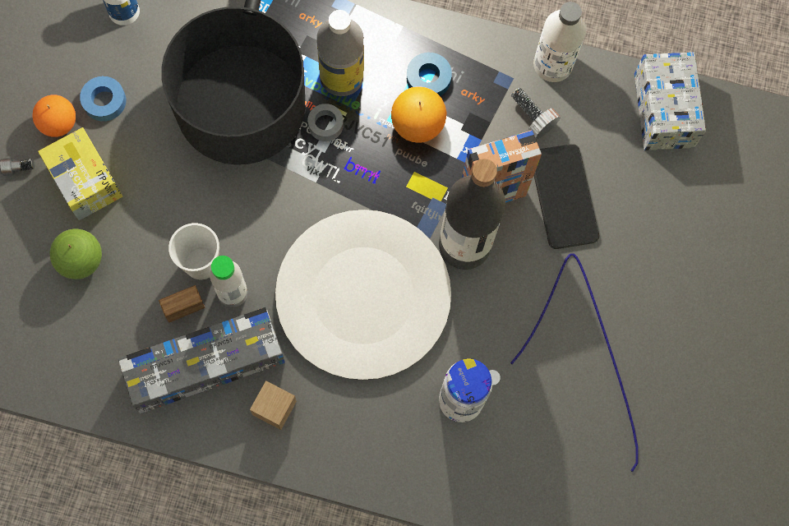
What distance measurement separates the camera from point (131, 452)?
2.50 metres

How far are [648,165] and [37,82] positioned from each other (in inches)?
36.16

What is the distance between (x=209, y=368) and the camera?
1.66m

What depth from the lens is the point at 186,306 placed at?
5.605 ft

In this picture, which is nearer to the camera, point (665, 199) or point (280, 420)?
point (280, 420)

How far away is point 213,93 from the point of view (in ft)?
6.03

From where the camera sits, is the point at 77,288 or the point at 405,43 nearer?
the point at 77,288

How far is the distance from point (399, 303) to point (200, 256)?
29.4 cm

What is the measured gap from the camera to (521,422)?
1712 mm

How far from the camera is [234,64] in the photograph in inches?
72.88

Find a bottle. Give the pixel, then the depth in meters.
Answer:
(472, 217), 1.578 meters

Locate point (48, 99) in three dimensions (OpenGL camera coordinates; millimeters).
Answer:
(-498, 235, -1774)

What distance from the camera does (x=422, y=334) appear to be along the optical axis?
5.681 ft

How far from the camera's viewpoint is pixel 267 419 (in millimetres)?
1666

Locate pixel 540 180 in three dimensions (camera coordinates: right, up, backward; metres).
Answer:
(0.214, 0.121, -1.806)

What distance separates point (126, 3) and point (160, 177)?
0.866 feet

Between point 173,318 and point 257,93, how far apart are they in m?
0.36
